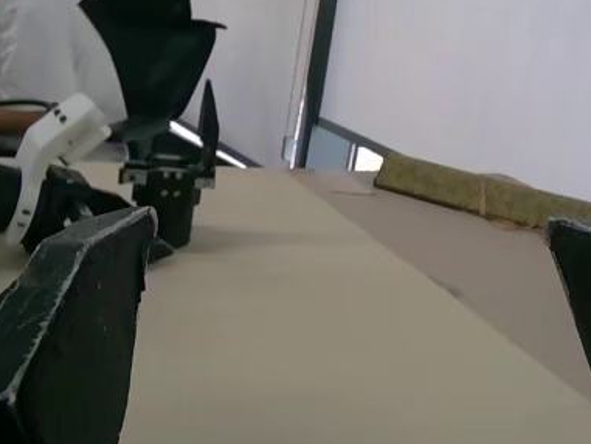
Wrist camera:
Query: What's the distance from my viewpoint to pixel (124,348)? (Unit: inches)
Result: 3.5 inches
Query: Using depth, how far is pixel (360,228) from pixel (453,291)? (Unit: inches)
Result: 5.5 inches
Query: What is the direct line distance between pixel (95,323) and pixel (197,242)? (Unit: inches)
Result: 17.5 inches
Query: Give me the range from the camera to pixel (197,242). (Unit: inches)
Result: 20.4 inches
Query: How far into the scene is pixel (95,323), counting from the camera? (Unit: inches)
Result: 3.0 inches
